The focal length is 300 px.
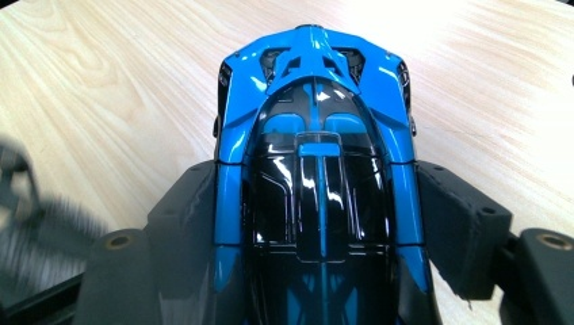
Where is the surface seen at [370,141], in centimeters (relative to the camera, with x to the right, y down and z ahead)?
(2.4, -0.6, 8.3)

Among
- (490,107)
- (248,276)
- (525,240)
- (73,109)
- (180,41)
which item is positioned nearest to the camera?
(525,240)

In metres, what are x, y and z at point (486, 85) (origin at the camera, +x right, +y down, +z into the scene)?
(0.158, -0.060, 0.231)

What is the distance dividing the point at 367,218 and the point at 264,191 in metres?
0.029

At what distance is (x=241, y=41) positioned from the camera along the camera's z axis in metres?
0.286

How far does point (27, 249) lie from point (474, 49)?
326 millimetres

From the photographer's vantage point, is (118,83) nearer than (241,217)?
No

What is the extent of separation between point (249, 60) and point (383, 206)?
2.36 inches

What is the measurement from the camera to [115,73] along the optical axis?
28.0cm

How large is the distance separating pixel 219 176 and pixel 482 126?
210mm

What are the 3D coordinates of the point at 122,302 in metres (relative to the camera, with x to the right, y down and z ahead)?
(-0.025, 0.022, 0.045)

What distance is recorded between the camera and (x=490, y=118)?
0.215 m

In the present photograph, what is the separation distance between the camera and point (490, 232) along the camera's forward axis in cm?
6.4

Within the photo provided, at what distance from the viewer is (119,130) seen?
243 mm

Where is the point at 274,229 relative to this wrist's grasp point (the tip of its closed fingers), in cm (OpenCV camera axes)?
(-1.2, 1.2, -3.3)

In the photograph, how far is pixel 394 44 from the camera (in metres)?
0.264

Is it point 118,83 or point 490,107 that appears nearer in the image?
point 490,107

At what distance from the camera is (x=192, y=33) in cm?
30.0

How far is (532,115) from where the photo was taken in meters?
0.213

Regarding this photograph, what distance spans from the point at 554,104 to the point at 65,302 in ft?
0.973

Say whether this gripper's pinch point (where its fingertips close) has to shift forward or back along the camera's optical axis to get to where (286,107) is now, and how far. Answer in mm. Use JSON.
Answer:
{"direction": "back", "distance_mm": 26}

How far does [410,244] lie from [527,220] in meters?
0.150

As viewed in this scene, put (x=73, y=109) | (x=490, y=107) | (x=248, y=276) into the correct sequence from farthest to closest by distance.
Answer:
(x=73, y=109) > (x=490, y=107) > (x=248, y=276)

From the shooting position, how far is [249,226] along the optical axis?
0.081 metres

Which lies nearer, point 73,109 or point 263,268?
point 263,268

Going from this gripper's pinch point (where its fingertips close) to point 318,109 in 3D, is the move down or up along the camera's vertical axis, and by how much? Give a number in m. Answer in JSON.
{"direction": "up", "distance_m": 0.022}

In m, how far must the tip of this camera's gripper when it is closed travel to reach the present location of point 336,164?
0.033
